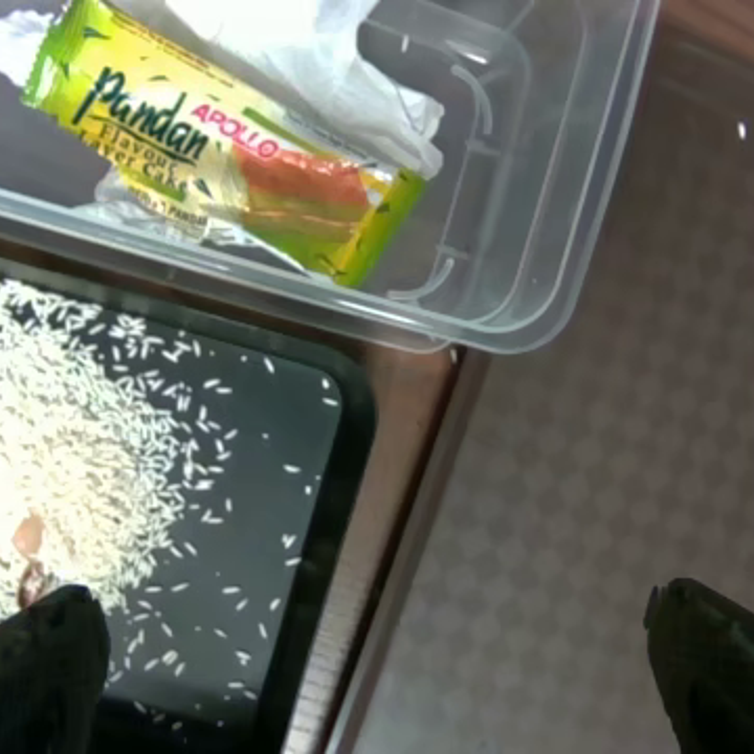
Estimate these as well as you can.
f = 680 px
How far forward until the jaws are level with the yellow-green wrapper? ~18.8 centimetres
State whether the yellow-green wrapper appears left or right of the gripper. left
